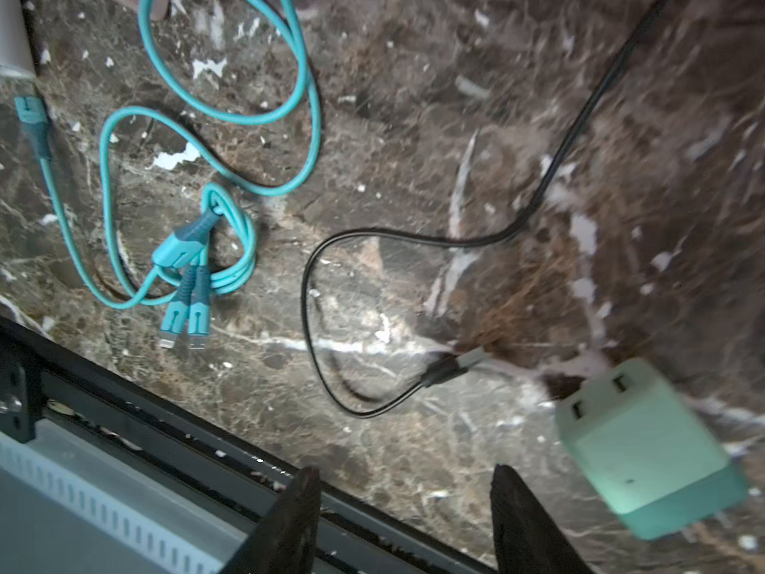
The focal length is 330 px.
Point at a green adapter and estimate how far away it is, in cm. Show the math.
Position in the image: (654, 461)
Endpoints: (597, 490), (697, 416)
Apparent size = sqrt((697 - 597)**2 + (490 - 416)**2) = 124 px
Actual size ~ 4.0 cm
Depth = focal length * actual size / apparent size = 330 * 4.0 / 124 = 10.6 cm
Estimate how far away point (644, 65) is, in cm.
11.0
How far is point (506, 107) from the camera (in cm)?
12.3
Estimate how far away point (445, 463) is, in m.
0.16
